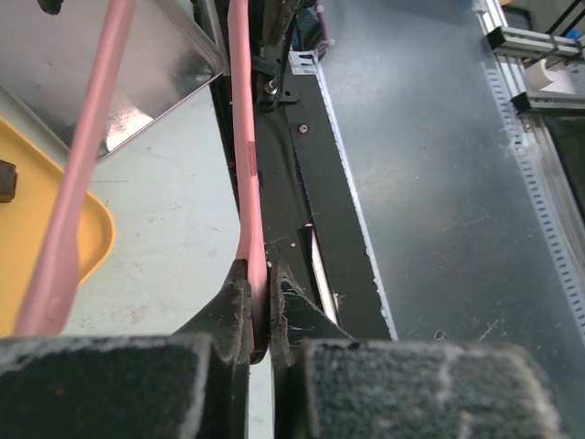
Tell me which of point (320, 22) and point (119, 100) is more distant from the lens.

point (320, 22)

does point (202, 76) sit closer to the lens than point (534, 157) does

Yes.

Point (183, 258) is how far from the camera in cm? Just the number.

33.5

